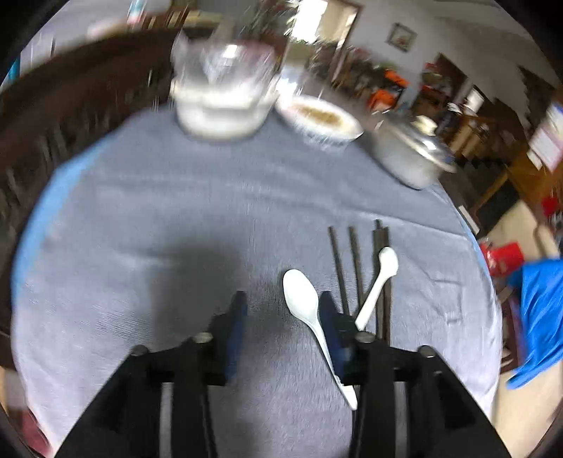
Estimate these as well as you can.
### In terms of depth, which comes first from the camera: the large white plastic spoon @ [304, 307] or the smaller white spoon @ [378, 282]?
The large white plastic spoon

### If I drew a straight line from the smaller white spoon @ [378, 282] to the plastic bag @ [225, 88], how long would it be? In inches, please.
Roughly 12.3 in

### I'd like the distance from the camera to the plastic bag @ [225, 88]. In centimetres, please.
Roughly 23.0 cm

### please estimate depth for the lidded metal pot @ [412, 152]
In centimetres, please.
Roughly 33.0 cm

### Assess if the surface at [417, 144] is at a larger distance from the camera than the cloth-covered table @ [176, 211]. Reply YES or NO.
YES

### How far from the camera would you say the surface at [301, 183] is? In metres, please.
Roughly 0.294 m

